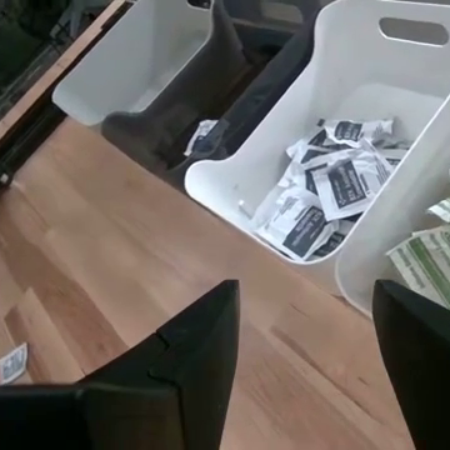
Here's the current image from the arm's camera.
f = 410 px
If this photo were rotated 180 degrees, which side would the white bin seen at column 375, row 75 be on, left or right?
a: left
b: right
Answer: a
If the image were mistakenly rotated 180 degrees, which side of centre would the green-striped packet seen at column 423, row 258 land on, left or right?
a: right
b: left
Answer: b
